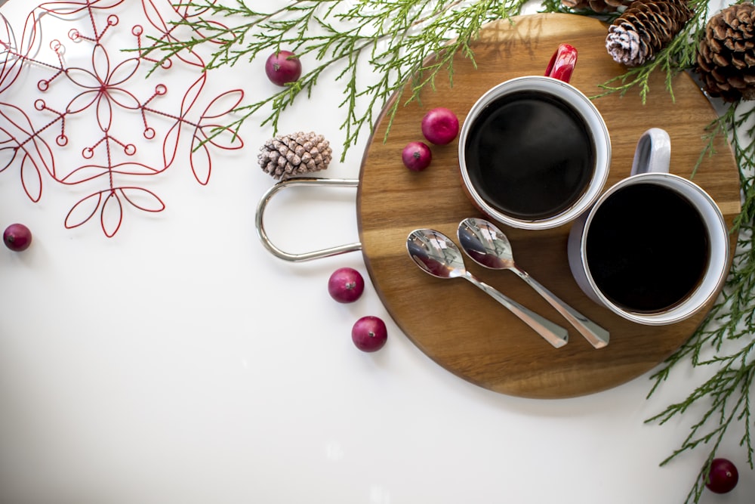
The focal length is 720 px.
Can you tell how far the white ceramic mug at (708, 227) is from the camera? Round it. Use a full sentence.
Answer:
The depth of the white ceramic mug at (708, 227) is 19 in.
Can you tell how far the pine cone at (294, 155) is from the camera? Round it. Use a full sentence.
Answer:
The depth of the pine cone at (294, 155) is 20 in.
Can you tell how far the dark coffee liquid at (529, 155) is from the camera? Round it. Use a full sentence.
Answer:
The depth of the dark coffee liquid at (529, 155) is 19 in.
Can you tell how far the silver spoon at (453, 267) is from the camera? Round it. Use a full sentence.
Answer:
The depth of the silver spoon at (453, 267) is 20 in.
Can you tell how far the brown wooden disc at (538, 252) is from the camera? Round it. Use a full sentence.
Answer:
The depth of the brown wooden disc at (538, 252) is 20 in.
